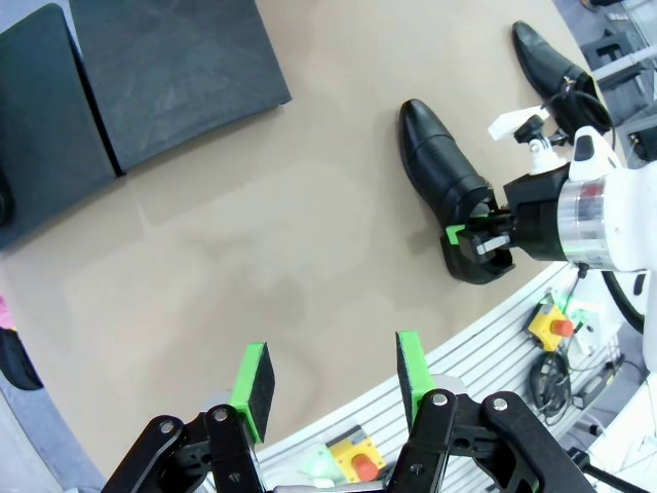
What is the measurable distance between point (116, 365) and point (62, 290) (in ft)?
0.397

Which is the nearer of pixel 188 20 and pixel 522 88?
pixel 188 20

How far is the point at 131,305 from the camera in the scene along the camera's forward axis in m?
0.417

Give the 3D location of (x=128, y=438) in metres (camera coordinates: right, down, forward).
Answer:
(-0.272, 0.250, 0.407)

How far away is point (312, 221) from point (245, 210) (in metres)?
0.087

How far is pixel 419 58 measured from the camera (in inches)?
20.73

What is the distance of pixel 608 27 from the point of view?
6.677 feet

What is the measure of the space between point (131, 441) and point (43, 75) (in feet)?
1.555

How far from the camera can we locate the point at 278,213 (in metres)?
0.468

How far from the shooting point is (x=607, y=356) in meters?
0.810

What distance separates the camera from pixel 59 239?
39.2cm

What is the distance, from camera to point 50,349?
1.257ft

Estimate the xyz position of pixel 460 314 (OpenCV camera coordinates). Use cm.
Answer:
(19.6, 9.4, 53.4)

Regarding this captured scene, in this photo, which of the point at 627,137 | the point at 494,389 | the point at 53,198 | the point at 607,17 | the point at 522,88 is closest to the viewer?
the point at 53,198

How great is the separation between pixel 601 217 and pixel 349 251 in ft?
1.037

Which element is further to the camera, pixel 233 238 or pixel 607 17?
pixel 607 17

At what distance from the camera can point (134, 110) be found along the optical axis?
0.354 m

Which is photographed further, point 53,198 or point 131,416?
point 131,416

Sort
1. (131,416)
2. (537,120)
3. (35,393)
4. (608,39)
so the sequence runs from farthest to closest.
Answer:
(608,39) > (35,393) > (131,416) > (537,120)

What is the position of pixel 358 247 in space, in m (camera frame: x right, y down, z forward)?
(0.038, -0.007, 0.494)

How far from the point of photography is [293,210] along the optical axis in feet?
1.551

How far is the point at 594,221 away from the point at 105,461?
633 millimetres

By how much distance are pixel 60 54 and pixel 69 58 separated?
0.047 ft
